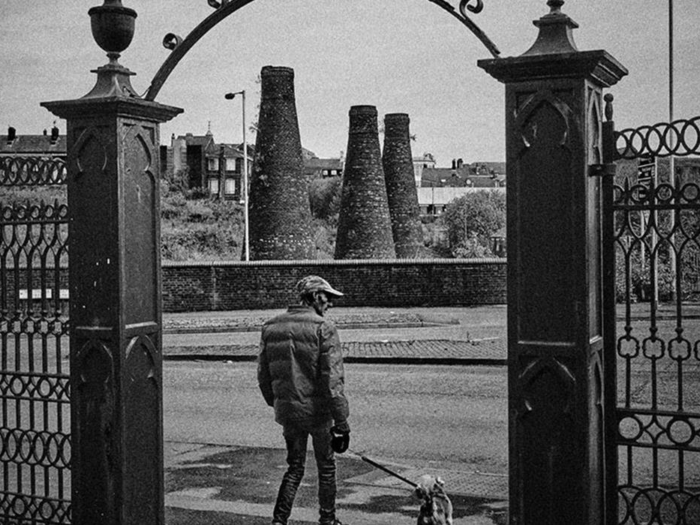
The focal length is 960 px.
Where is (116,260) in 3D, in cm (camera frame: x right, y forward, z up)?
(-139, 567, 1)

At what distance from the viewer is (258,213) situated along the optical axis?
38608mm

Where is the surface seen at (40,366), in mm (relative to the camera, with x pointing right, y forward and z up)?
(-5905, 18172, -1986)

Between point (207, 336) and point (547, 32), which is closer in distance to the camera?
point (547, 32)

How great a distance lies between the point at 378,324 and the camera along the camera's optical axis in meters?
25.2

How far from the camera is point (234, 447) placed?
402 inches

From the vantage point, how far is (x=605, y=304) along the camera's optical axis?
496 centimetres

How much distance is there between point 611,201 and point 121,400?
303cm

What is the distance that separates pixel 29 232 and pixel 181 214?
64379 mm

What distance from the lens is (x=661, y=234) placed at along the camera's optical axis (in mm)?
4754

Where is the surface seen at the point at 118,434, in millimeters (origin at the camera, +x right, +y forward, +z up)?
(-1391, 5737, -1037)

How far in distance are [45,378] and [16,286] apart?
62 centimetres

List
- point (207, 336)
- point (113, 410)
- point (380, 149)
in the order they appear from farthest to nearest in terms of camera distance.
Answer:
point (380, 149) → point (207, 336) → point (113, 410)

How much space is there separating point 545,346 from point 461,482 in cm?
397

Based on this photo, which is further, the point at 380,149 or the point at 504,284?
the point at 380,149

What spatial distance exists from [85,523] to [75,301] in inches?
54.2

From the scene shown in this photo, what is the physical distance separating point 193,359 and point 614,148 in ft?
49.5

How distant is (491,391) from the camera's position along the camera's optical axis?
13.9 meters

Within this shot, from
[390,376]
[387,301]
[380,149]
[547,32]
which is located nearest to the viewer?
[547,32]

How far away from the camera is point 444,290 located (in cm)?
3224

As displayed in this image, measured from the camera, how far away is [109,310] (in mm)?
5705

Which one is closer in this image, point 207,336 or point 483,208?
point 207,336

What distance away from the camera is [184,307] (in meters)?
31.1
